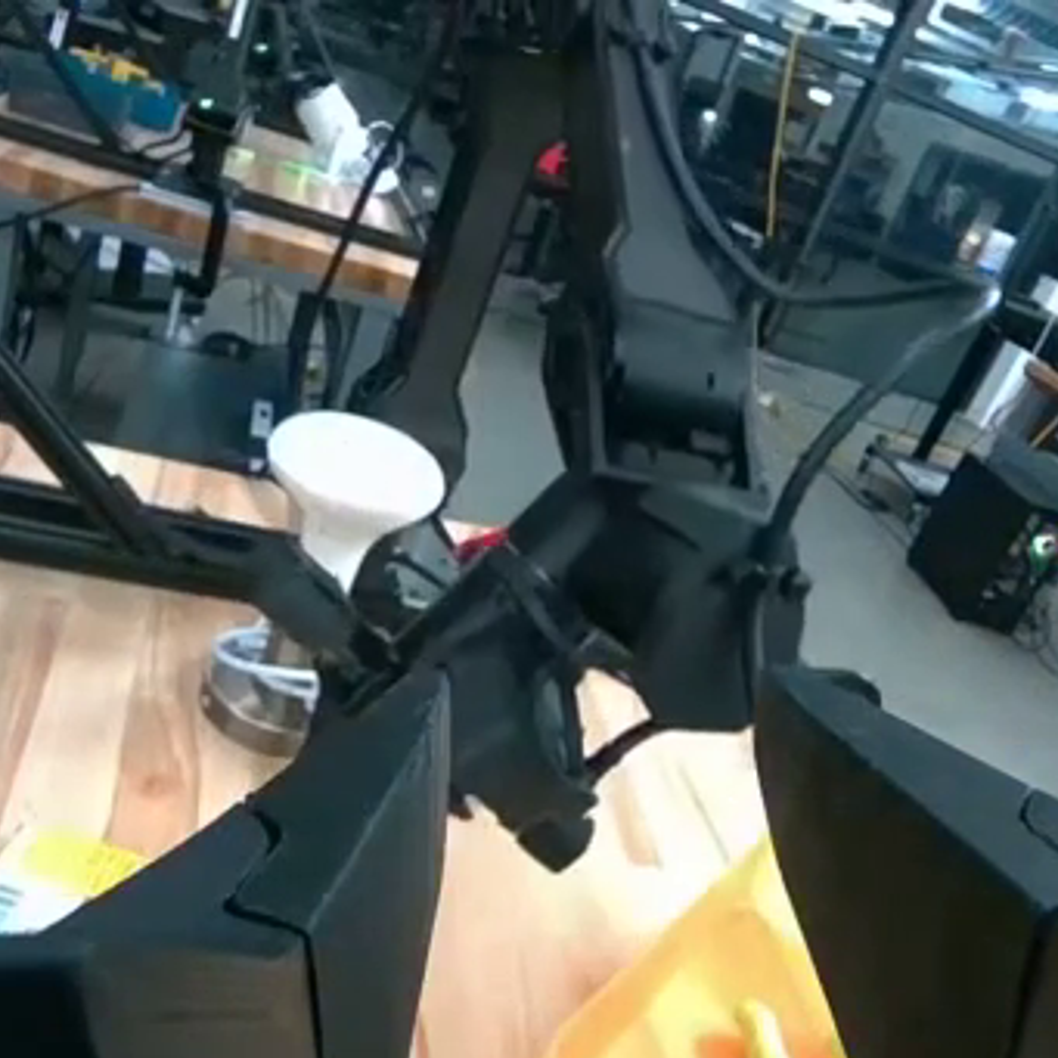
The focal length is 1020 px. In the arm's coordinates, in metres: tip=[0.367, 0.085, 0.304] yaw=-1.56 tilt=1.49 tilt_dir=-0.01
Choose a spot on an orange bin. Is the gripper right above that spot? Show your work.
Orange bin: at (646, 1053)
Where the gripper would land: below the picture
Error right in the picture: about 0.142 m
Error up in the picture: about 0.232 m
Picture right, in the arm's axes = (cos(yaw), sin(yaw)) = (cos(-1.56), sin(-1.56)) = (0.011, -1.000)
Picture up, in the arm's axes = (-sin(yaw), cos(yaw)) = (1.000, 0.011)
Move = error right * picture right + error up * picture up = 0.142 * (0.011, -1.000) + 0.232 * (1.000, 0.011) = (0.234, -0.139) m
New position = tip + move = (0.367, 0.085) + (0.234, -0.139) = (0.601, -0.054) m
Length of the move = sqrt(0.234^2 + (-0.139)^2) = 0.272 m
Lined up (within 0.02 m)? 0.272 >= 0.02, so no
